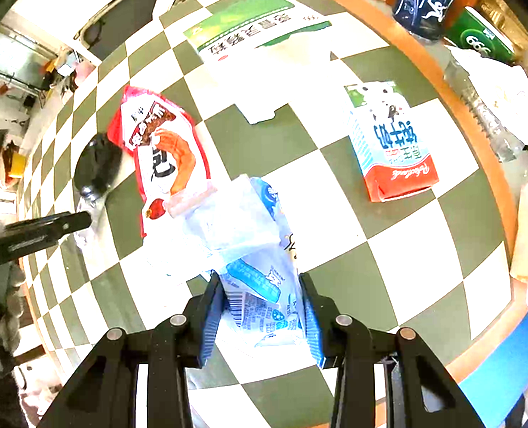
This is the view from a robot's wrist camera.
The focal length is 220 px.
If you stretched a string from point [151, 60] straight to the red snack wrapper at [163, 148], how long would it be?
17.0 cm.

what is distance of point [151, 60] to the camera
21.5 cm.

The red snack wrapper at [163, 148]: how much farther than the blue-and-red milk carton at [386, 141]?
5.2 cm.

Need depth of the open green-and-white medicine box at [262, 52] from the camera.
10.2 cm.

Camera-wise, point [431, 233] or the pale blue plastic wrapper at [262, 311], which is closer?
The pale blue plastic wrapper at [262, 311].

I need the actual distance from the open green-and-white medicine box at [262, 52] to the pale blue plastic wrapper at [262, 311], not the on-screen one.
14.0 cm.

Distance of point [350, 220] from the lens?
15.1 cm.

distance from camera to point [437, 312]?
12.6 cm.

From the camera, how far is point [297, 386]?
14.2 cm.

